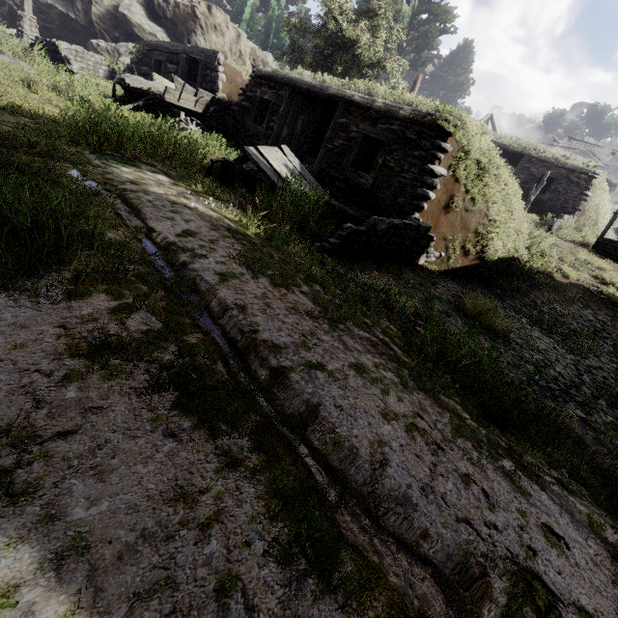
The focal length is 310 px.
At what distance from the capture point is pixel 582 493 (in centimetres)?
250

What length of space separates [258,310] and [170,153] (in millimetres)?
5172

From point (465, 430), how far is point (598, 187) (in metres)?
20.6

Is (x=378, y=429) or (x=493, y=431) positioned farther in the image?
(x=493, y=431)

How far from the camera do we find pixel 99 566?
113 cm

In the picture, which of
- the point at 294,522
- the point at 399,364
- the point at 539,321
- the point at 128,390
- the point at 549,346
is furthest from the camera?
the point at 539,321

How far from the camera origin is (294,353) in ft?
8.63

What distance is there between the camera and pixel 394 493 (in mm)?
1888

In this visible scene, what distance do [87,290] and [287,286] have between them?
6.19 ft

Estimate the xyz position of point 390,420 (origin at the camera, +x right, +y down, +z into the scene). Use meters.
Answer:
(0.63, 0.86, 2.38)

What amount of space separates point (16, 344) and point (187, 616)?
1.62 m

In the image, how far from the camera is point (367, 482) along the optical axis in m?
1.89

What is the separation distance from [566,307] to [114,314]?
35.1 ft

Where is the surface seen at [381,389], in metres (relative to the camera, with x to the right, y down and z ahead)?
(0.62, 0.69, 2.64)

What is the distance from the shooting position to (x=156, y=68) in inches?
572

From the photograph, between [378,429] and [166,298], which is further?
[166,298]

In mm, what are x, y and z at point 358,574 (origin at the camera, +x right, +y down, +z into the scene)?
(233, 1243, 1449)

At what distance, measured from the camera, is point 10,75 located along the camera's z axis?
7039 millimetres

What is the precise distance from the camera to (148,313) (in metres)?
2.38

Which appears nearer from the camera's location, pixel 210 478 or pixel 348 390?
pixel 210 478

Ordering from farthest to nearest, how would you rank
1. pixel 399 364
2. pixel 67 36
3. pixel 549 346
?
pixel 67 36
pixel 549 346
pixel 399 364

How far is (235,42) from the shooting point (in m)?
20.0

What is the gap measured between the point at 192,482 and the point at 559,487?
2742 millimetres
